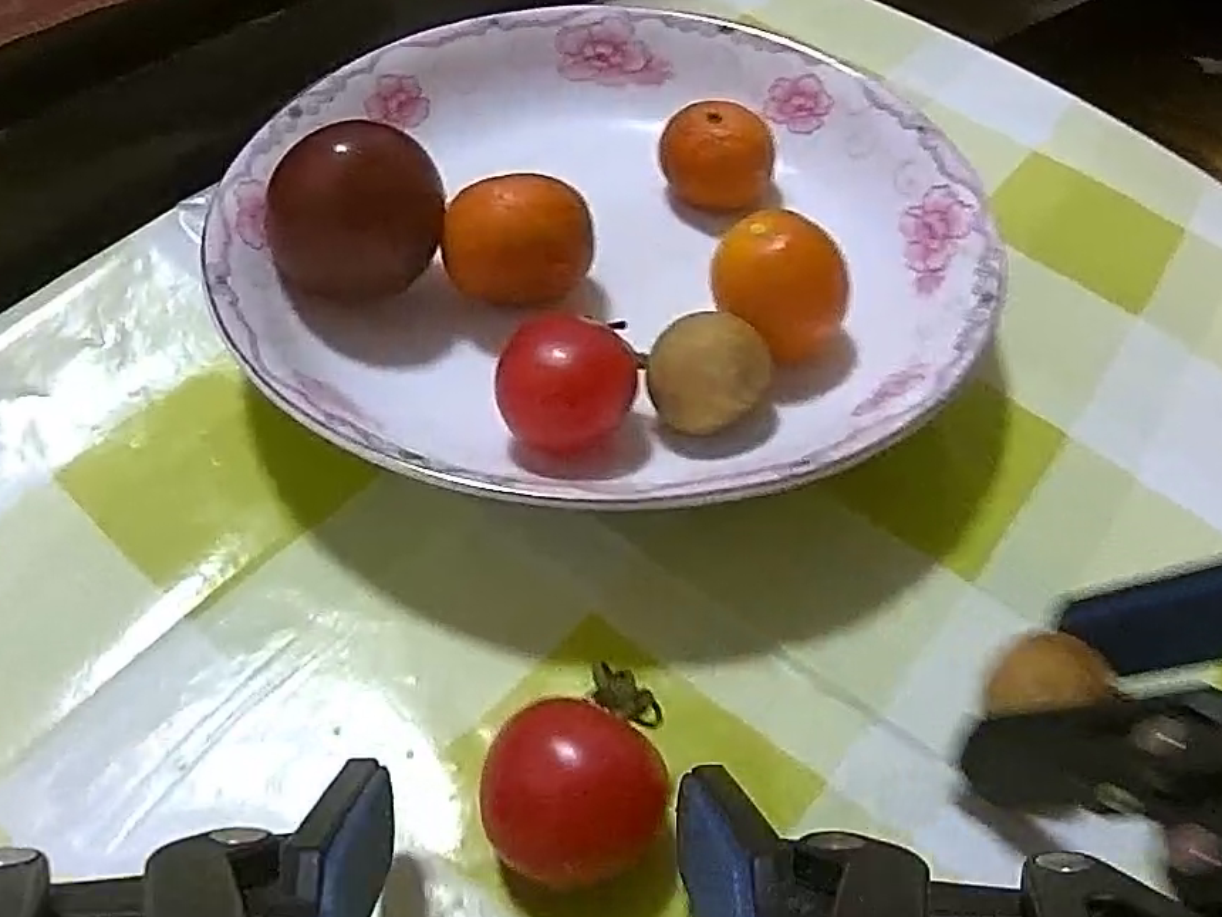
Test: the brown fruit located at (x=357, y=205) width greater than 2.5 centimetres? yes
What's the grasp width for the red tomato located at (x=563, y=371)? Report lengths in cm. approximately 2.7 centimetres
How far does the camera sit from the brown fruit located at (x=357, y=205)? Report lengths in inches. approximately 8.8 inches
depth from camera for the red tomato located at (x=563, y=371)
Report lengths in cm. approximately 20.5 centimetres
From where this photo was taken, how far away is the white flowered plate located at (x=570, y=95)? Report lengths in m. approximately 0.291 metres
